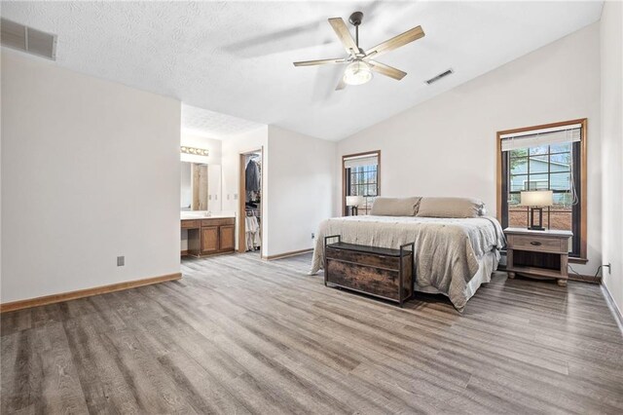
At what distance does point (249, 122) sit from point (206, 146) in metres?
1.63

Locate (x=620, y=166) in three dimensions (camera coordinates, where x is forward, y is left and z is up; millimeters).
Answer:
(2381, -2623, 351)

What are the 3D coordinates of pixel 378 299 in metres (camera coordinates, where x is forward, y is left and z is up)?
(3.03, -0.72, -0.99)

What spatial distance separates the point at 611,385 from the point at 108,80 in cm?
509

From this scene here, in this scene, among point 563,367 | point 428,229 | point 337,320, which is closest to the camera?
point 563,367

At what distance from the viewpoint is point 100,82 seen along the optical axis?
3.27 m

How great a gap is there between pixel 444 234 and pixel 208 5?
3.10 meters

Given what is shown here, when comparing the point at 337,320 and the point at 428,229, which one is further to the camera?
the point at 428,229

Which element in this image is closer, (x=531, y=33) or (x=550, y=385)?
(x=550, y=385)

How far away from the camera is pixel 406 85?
14.7 feet

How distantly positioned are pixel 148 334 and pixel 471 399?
89.6 inches

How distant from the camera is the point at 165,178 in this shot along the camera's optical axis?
12.5ft

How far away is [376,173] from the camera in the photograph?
5.99m

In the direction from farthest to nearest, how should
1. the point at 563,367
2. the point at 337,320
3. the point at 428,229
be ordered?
the point at 428,229, the point at 337,320, the point at 563,367

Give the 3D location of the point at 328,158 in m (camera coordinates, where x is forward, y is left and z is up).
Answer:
(6.44, -0.39, 1.13)

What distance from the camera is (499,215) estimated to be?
4363mm

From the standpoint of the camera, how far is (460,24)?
3.26m

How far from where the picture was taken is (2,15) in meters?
2.28

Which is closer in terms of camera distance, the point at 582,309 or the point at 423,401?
the point at 423,401

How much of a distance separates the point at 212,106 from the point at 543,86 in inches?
189

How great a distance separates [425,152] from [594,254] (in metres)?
2.71

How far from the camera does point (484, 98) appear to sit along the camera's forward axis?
4500 millimetres

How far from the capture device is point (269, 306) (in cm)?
284
